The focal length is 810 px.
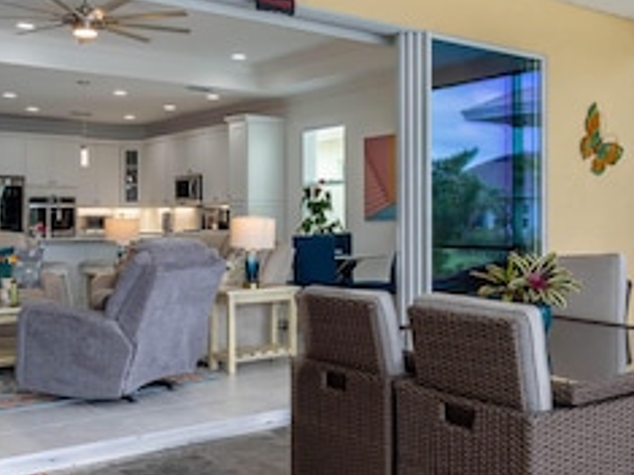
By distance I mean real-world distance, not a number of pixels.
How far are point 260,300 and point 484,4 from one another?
2.83 m

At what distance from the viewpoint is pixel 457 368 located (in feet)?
7.94

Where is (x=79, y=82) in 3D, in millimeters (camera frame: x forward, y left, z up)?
(8512, 2429, 1597)

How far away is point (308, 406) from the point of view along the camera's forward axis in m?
3.11

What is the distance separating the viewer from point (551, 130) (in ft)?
19.4

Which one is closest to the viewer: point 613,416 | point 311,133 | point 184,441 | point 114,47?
point 613,416

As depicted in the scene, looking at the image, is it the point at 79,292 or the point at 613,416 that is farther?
the point at 79,292

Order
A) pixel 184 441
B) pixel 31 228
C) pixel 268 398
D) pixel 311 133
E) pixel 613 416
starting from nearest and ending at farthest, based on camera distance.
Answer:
pixel 613 416, pixel 184 441, pixel 268 398, pixel 311 133, pixel 31 228

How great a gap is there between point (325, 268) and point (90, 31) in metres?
3.03

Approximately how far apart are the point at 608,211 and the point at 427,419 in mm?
4335

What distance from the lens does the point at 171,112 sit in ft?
36.1

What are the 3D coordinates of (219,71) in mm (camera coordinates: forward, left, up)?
(8709, 1016, 1762)

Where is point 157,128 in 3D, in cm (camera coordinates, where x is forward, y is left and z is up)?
(1212, 232, 161)

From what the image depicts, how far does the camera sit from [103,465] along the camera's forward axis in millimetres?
3939

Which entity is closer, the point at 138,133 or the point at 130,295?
the point at 130,295

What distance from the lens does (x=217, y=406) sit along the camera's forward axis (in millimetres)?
4914

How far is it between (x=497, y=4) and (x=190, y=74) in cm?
403

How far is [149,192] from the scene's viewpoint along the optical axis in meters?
12.3

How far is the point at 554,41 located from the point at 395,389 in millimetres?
4046

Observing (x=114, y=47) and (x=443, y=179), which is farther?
(x=114, y=47)

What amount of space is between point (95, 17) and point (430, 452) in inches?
179

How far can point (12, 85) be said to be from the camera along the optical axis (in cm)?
871

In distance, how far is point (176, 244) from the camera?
5025mm
